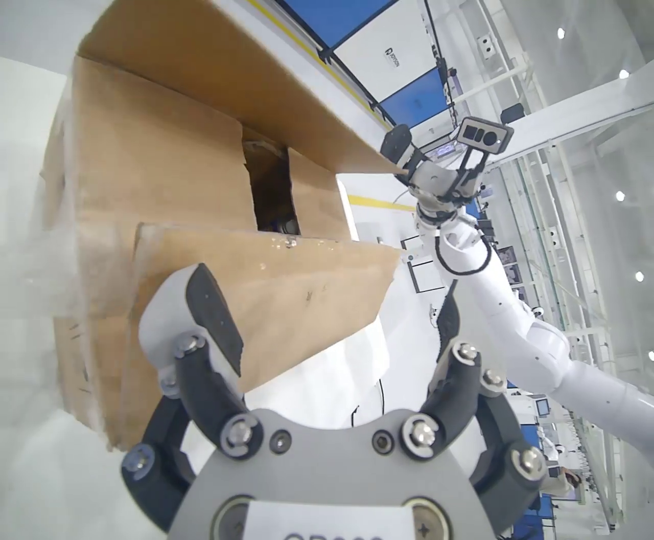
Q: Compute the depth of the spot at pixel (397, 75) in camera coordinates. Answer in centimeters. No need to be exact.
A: 290 cm
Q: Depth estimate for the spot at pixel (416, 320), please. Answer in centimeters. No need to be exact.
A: 294 cm
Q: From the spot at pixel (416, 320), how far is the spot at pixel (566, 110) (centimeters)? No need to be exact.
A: 458 cm
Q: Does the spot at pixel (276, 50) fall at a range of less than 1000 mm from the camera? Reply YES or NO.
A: NO
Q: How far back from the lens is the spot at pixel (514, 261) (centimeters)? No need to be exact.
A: 571 cm
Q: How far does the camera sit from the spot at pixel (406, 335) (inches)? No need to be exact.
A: 102 in
